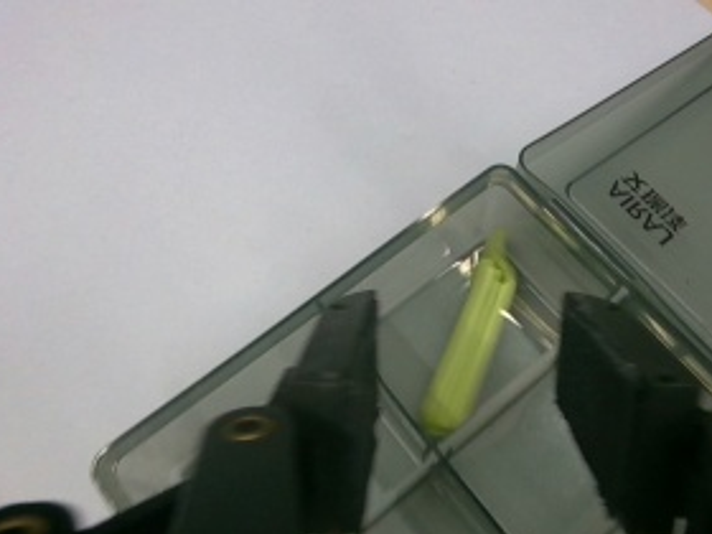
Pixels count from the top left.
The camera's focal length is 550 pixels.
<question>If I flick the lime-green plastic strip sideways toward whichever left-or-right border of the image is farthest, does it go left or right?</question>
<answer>left</answer>
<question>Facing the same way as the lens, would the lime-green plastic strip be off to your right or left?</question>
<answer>right</answer>
